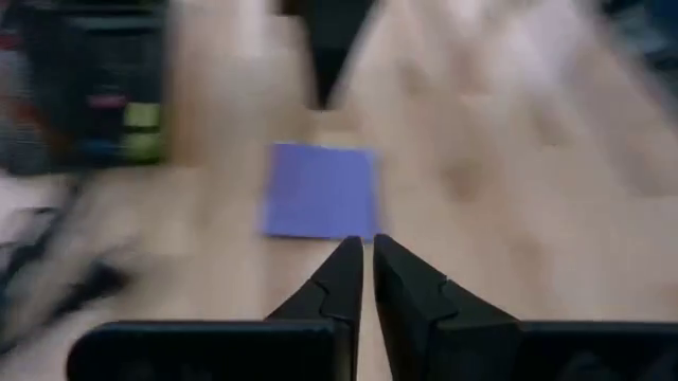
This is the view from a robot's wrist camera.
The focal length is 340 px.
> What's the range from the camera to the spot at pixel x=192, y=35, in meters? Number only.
0.323
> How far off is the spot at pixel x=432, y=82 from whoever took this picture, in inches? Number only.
12.9
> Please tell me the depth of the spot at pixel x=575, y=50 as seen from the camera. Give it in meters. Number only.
0.387
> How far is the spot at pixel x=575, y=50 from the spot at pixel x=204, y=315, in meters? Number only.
0.459
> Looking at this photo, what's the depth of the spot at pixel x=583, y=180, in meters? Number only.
0.285
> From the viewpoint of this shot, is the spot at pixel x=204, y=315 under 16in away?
yes
